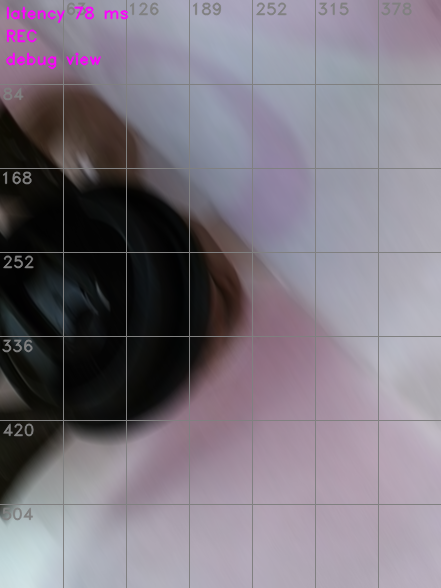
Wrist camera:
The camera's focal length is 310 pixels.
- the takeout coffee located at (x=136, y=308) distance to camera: 78 mm.
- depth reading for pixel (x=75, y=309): 82 mm.
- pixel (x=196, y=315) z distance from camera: 88 mm.
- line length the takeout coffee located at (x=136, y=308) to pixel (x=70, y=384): 30 mm.
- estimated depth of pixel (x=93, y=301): 80 mm.
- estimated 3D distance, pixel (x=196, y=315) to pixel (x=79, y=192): 50 mm.
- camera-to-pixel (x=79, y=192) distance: 82 mm.
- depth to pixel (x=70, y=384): 79 mm.
